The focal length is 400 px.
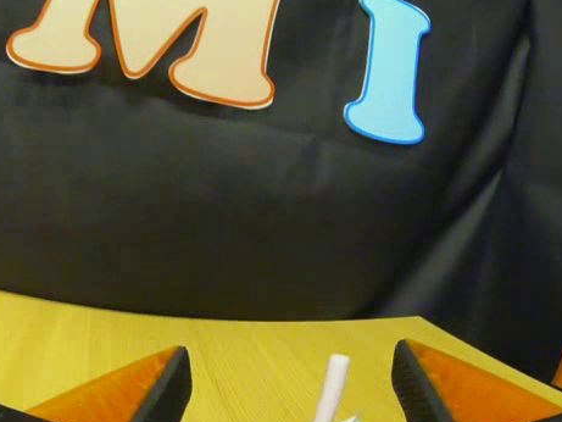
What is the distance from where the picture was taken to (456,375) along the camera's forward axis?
0.370 ft

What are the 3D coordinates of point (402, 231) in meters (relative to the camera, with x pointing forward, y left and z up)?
(0.666, -0.215, -0.042)

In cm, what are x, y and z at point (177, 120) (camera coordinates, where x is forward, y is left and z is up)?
(46.8, 13.2, 12.8)

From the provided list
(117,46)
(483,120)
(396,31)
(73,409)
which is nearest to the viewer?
(73,409)

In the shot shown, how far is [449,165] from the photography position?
680 millimetres

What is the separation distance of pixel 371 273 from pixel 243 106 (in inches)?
15.33

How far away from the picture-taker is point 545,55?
65.5cm

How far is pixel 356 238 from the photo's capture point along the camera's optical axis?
62.5 cm

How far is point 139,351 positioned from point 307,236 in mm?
311

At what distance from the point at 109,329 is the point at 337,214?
0.378 m

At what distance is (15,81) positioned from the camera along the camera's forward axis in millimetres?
365

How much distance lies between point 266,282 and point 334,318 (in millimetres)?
166

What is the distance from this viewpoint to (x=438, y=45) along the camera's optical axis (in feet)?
1.987

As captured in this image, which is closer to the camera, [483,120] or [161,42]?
[161,42]

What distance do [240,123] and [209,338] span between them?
324 mm

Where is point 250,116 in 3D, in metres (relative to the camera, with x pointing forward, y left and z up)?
(0.506, 0.042, 0.143)

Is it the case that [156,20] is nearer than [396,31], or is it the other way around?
[156,20]

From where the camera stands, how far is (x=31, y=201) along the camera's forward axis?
0.414 metres

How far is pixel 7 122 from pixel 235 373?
429mm

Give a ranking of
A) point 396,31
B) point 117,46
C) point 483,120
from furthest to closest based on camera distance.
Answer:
point 483,120, point 396,31, point 117,46

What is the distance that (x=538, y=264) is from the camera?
0.666m

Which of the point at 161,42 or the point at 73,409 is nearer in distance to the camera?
the point at 73,409

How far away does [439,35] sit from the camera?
0.603 metres
